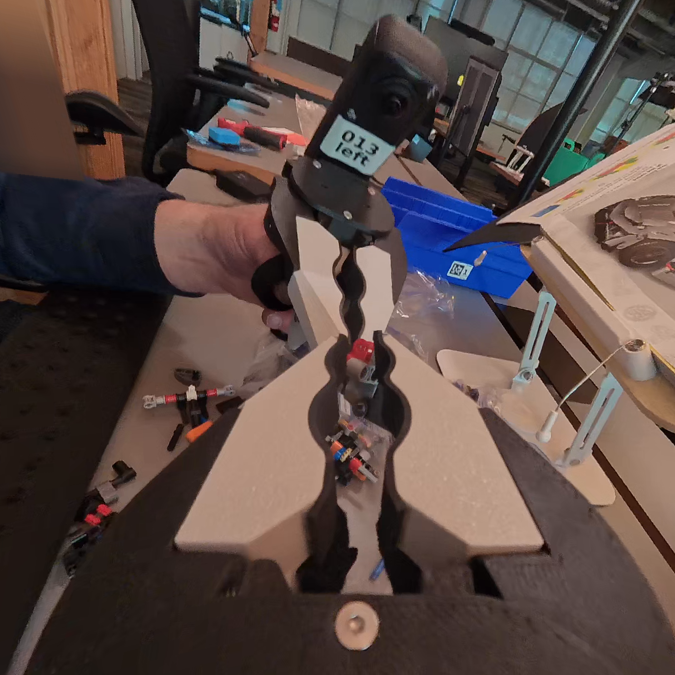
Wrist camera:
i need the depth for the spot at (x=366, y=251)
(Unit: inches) 9 in
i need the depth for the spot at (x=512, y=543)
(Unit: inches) 2 in
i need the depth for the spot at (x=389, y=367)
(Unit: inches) 4 in
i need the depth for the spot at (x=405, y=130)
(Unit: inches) 9 in
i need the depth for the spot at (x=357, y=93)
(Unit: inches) 8 in
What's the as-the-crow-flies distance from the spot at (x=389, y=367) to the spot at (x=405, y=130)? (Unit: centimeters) 17 cm
